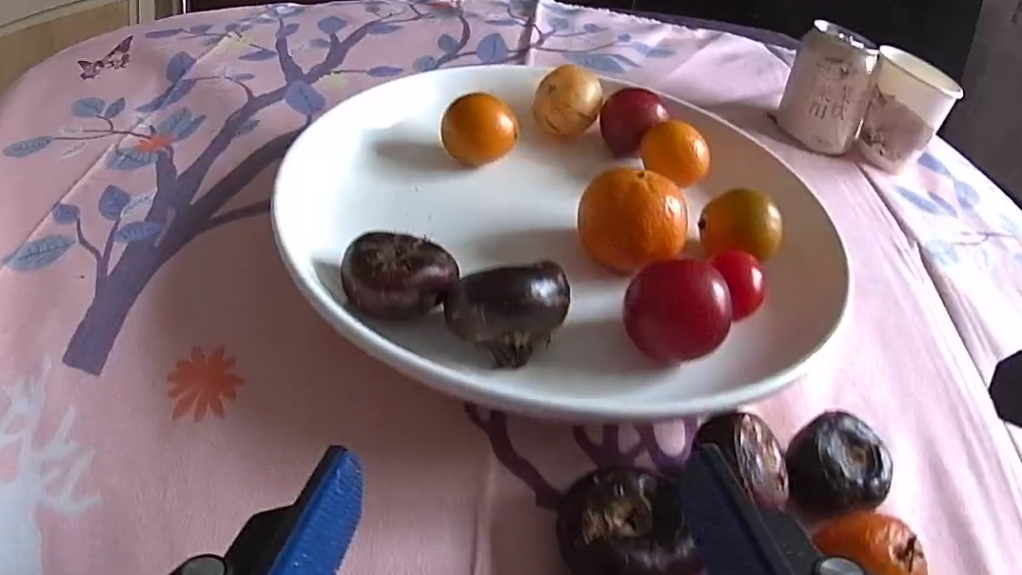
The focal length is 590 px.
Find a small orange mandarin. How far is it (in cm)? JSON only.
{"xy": [632, 213], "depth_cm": 22.3}
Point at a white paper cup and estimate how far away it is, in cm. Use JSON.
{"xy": [912, 102], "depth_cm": 33.2}
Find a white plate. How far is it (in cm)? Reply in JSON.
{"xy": [367, 166], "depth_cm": 27.3}
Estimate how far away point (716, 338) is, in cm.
19.4
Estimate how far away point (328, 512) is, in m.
0.097
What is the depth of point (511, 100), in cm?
33.0
